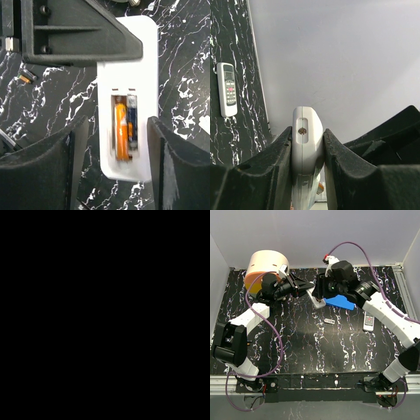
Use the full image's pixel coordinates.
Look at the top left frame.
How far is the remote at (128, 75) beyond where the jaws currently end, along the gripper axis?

Looks like 0.032 m.

